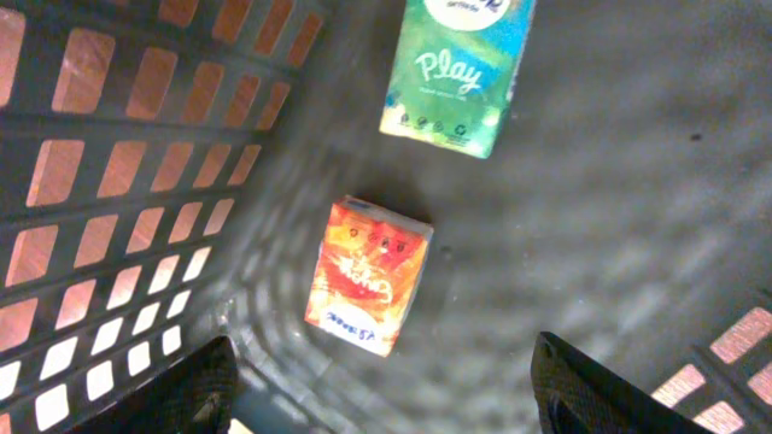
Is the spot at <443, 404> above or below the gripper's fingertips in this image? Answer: Below.
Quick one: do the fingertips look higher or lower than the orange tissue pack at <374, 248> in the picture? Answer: Lower.
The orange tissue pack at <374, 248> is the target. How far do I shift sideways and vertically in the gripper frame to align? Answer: Left by 6 millimetres, down by 28 millimetres.
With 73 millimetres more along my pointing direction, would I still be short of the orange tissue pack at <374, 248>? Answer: Yes.
